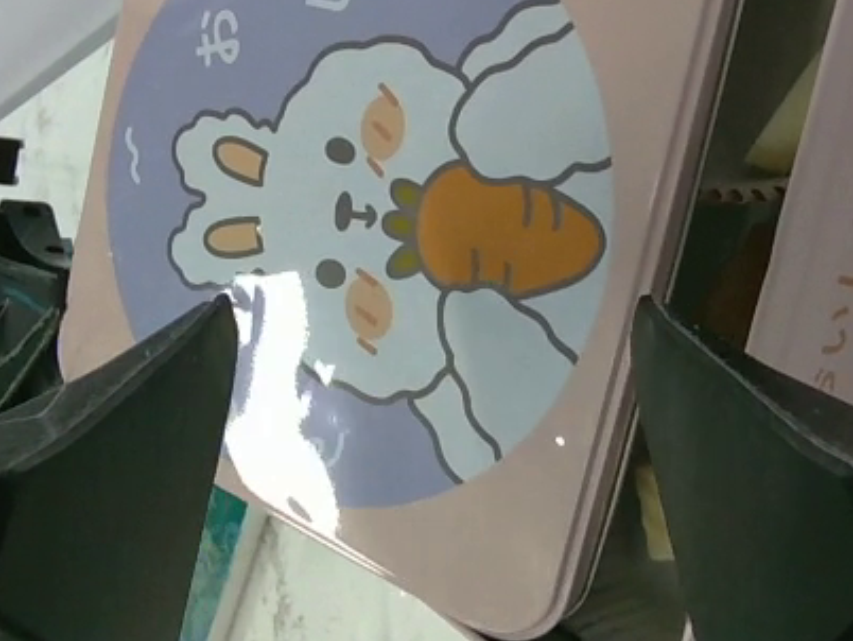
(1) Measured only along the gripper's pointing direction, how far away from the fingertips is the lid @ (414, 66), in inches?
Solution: About 2.8 in along the axis.
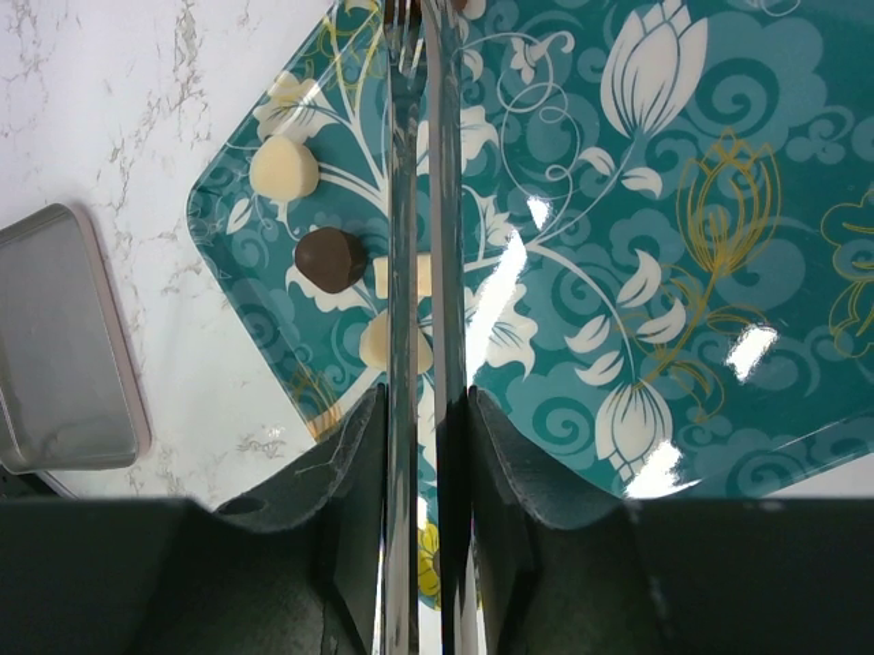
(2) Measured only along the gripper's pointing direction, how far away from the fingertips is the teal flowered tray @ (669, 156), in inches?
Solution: About 3.8 in along the axis.
